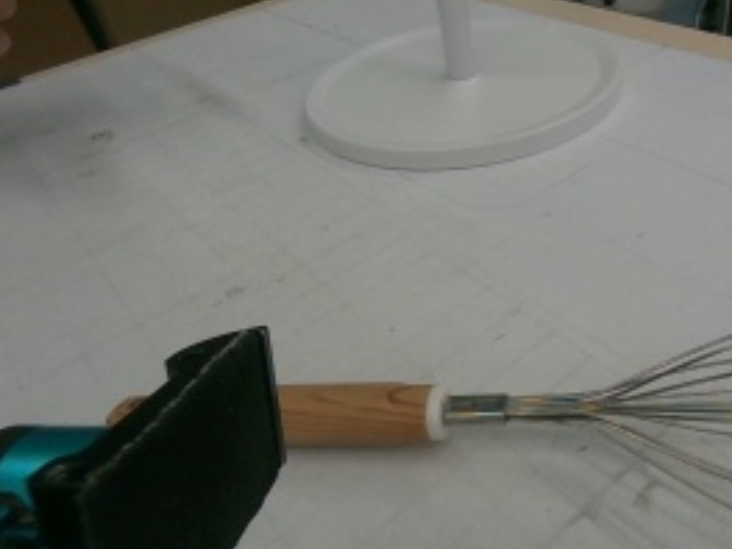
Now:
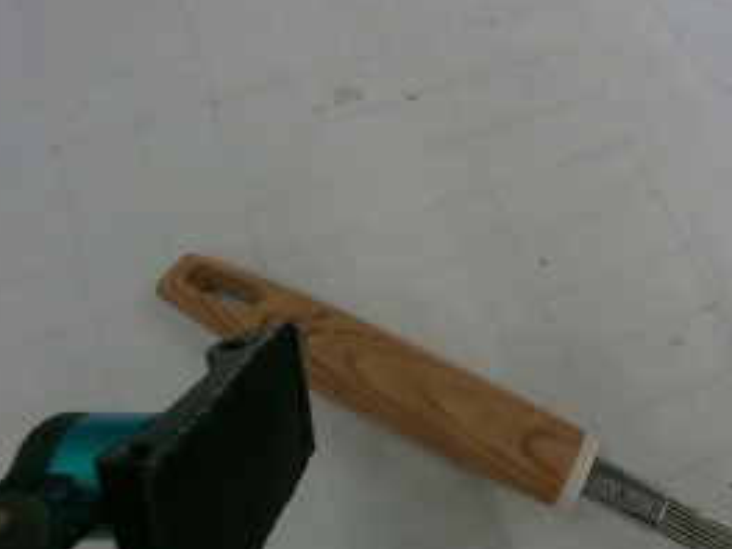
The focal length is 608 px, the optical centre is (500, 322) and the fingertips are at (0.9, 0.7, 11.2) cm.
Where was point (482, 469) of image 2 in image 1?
[370, 436]
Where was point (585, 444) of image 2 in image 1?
[435, 387]
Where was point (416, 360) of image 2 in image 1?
[306, 387]
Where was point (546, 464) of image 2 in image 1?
[408, 401]
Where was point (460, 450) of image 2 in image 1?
[346, 422]
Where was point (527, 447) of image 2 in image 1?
[392, 397]
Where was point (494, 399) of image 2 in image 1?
[364, 386]
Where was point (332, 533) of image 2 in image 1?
[270, 542]
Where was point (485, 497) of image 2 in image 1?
[388, 474]
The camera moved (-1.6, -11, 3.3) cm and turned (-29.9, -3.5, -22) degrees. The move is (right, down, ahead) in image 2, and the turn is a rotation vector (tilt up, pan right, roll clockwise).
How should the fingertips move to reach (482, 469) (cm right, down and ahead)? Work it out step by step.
Match in image 1: (370, 436)
Lens distortion: small
Without the rotation = (370, 436) rotated by (29.9, 3.5, 22) degrees = (430, 63)
Shift in y = 63 - 469 = -406 px
Pixels from centre = 63 - 322 = -259 px
Depth = (focal length · move down - pixels from centre · move ahead) / shift = (608 · (-11) - (-259) · 3.3) / (-406) = (-6688 - (-854.7)) / (-406) = -5833.3 / (-406) = 14.4 cm
Right of the camera = (x - centre x) · depth / focal length = (482 - 500) · 14.4 / 608 = -0.4 cm
Down from the camera = (y - centre y) · depth / focal length = (469 - 322) · 14.4 / 608 = 3.5 cm
Offset = (right, down, depth) - fingertips = (-0.4, 3.5, 14.4) - (0.9, 0.7, 11.2) = (-1.3, 2.8, 3.2) cm
Would the fingertips close on that exact spot? no
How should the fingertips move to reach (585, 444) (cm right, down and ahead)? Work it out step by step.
Match in image 1: (435, 387)
Lens distortion: small
Without the rotation = (435, 387) rotated by (29.9, 3.5, 22) degrees = (512, 37)
Shift in y = 37 - 444 = -407 px
Pixels from centre = 37 - 322 = -285 px
Depth = (focal length · move down - pixels from centre · move ahead) / shift = (608 · (-11) - (-285) · 3.3) / (-407) = (-6688 - (-940.5)) / (-407) = -5747.5 / (-407) = 14.1 cm
Right of the camera = (x - centre x) · depth / focal length = (585 - 500) · 14.1 / 608 = 2.0 cm
Down from the camera = (y - centre y) · depth / focal length = (444 - 322) · 14.1 / 608 = 2.8 cm
Offset = (right, down, depth) - fingertips = (2.0, 2.8, 14.1) - (0.9, 0.7, 11.2) = (1.1, 2.1, 2.9) cm
Would the fingertips close on that exact spot? no
